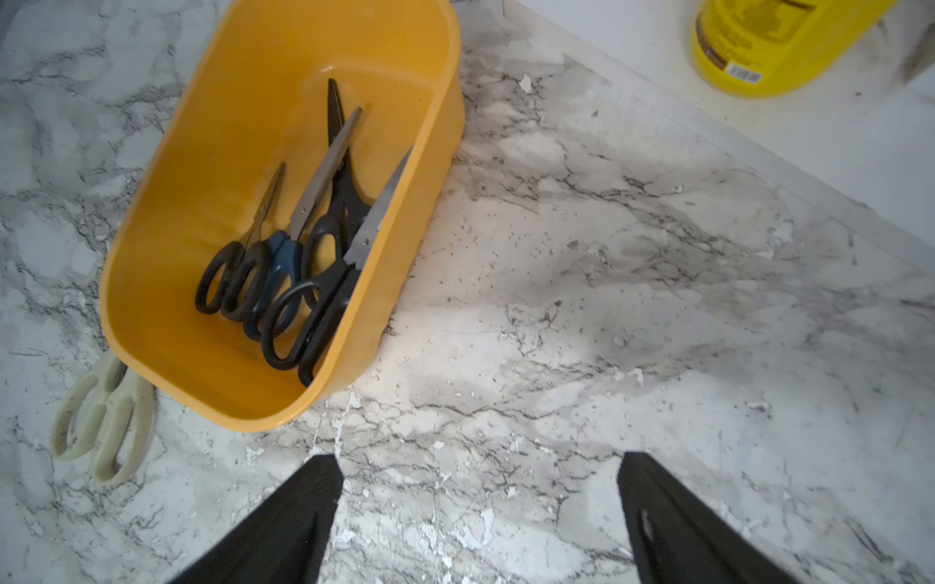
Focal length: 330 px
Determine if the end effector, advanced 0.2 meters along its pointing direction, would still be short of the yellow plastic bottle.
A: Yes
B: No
B
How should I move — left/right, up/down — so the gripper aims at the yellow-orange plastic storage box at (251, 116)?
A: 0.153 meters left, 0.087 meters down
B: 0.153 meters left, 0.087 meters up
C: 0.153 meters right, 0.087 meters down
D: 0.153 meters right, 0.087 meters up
B
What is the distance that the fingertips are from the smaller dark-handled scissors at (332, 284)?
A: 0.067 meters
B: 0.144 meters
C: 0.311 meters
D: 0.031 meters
B
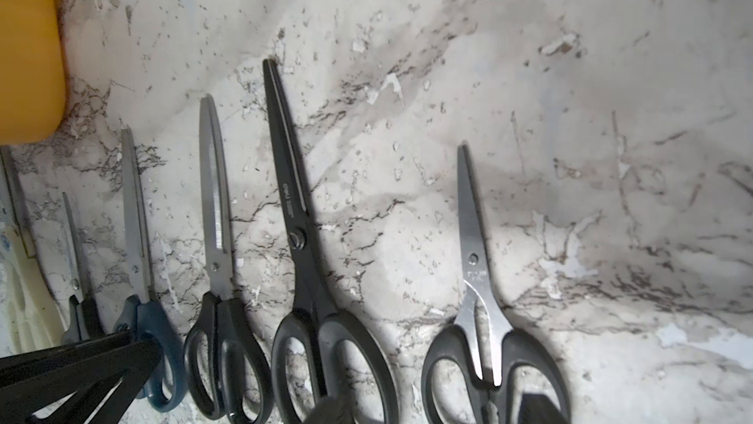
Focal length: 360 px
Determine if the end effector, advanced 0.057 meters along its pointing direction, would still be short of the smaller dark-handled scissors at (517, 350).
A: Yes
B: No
B
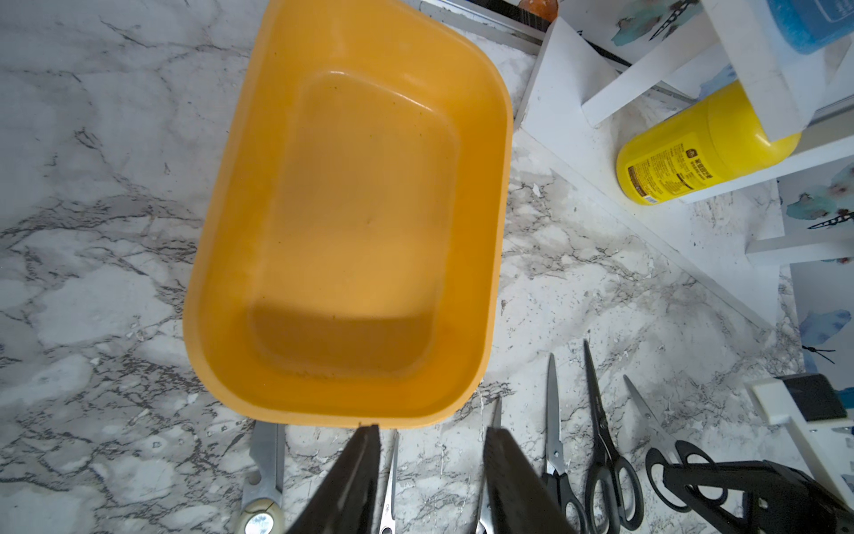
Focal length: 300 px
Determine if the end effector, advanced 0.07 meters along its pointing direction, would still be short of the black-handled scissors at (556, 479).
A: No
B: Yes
B
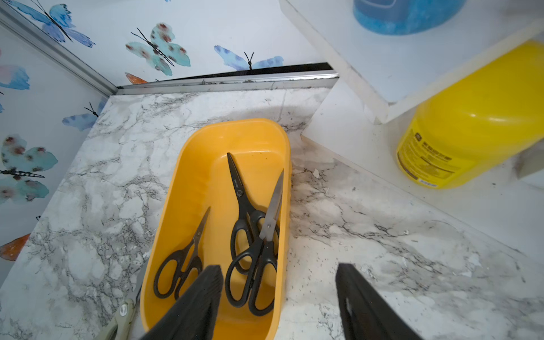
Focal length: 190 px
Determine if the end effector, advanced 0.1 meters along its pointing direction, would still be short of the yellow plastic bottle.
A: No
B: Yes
A
